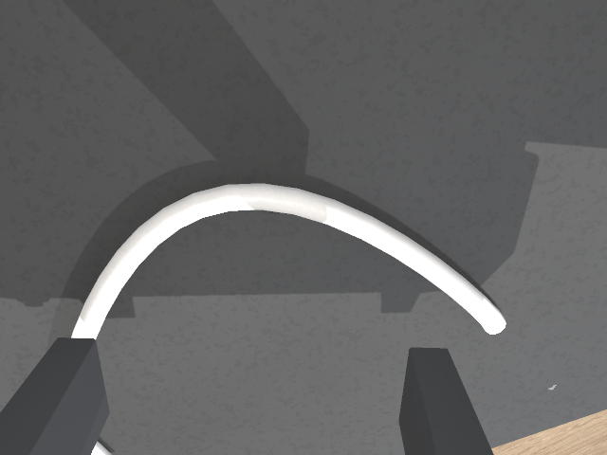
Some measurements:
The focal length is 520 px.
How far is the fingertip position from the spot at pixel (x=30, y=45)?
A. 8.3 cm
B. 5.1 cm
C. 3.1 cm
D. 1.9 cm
A
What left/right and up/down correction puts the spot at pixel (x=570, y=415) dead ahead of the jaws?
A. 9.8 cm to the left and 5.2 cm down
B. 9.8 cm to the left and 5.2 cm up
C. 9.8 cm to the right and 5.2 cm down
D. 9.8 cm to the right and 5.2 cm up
C
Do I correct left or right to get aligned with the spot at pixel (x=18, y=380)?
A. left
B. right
A
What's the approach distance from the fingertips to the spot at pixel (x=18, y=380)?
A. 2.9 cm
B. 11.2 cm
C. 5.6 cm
A
